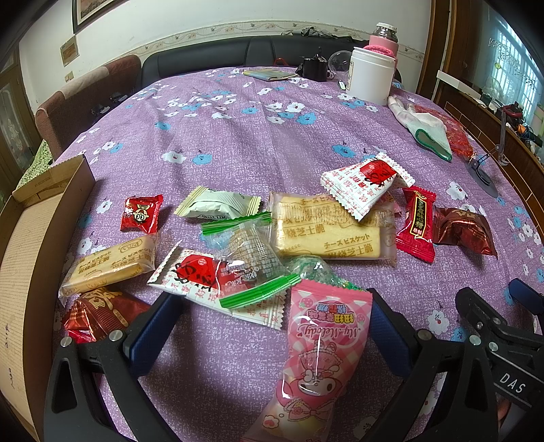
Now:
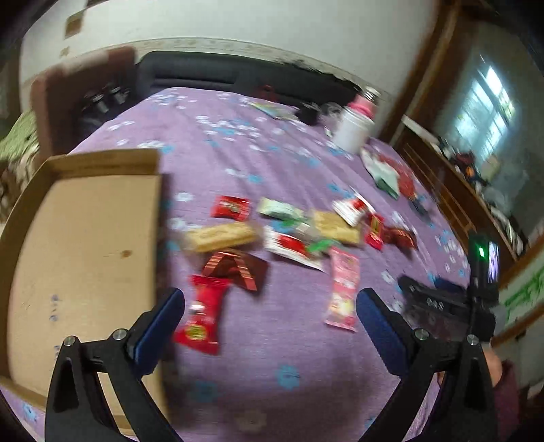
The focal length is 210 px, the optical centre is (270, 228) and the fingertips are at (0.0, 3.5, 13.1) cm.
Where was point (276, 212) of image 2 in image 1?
[201, 211]
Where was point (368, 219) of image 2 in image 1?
[403, 199]
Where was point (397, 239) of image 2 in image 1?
[459, 233]
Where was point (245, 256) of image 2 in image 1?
[109, 304]
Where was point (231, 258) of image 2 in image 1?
[80, 311]
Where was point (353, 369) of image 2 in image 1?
out of view
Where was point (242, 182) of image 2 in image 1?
[179, 169]
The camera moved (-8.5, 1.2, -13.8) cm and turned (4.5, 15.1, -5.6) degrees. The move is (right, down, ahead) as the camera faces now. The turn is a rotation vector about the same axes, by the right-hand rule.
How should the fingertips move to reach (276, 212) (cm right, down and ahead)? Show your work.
In image 1: (201, 211)
Lens distortion: small
With the camera's turn undone = (201, 211) rotated by (-4.5, -15.1, 5.6) degrees = (134, 216)
Parallax in x = 134 - 276 = -142 px
Pixels from centre = 134 - 270 = -136 px
Depth = (focal length * move right - pixels from centre * move ahead) / parallax = (210 * (-8.5) - (-136) * (-13.8)) / (-142) = (-1785 - 1876.8) / (-142) = -3661.8 / (-142) = 25.8 cm
Right of the camera = (x - centre x) * depth / focal length = (276 - 270) * 25.8 / 210 = 0.7 cm
Down from the camera = (y - centre y) * depth / focal length = (212 - 228) * 25.8 / 210 = -2.0 cm
From the fingertips = (right, down, depth) - fingertips = (0.7, -2.0, 25.8) - (0.0, 3.5, 13.1) = (0.7, -5.5, 12.7) cm
Between the fingers? no
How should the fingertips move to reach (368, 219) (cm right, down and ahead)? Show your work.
In image 1: (403, 199)
Lens distortion: too large to triangulate
Depth by eye: about 30.8 cm
Right of the camera: about 15.5 cm
Down from the camera: about -1.4 cm
From the fingertips = (right, down, depth) - fingertips = (15.5, -1.4, 30.8) - (0.0, 3.5, 13.1) = (15.5, -4.9, 17.7) cm
Between the fingers? no
